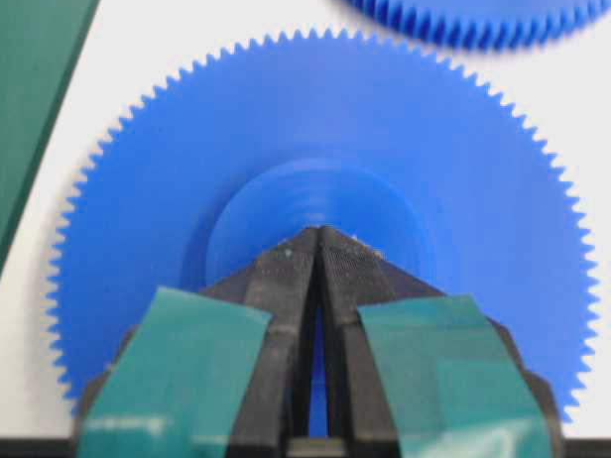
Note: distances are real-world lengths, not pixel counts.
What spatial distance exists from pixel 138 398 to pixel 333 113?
11.1 cm

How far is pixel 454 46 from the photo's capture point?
16.0cm

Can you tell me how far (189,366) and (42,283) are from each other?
0.314ft

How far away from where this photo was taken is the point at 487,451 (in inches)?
2.44

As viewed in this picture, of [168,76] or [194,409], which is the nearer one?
[194,409]

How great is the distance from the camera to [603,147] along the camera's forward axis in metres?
0.155

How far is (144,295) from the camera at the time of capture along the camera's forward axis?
0.529 feet

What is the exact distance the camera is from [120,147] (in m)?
0.163

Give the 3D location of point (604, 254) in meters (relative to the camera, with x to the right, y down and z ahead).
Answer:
(0.071, 0.006, 0.151)

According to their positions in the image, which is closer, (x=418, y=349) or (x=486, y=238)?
(x=418, y=349)

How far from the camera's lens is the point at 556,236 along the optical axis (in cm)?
16.3

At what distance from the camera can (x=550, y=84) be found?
15.8cm

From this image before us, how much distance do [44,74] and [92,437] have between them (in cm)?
12.0

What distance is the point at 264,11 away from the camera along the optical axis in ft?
0.521

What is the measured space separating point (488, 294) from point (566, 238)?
2.5 centimetres

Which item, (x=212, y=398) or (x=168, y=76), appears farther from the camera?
(x=168, y=76)

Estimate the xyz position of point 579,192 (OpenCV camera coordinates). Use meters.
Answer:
(0.067, -0.009, 0.154)

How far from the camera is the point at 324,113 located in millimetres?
164

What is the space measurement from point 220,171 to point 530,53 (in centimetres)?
8.4

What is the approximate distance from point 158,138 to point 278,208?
3.7 centimetres

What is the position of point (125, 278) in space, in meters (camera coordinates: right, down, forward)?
(-0.046, 0.013, 0.161)
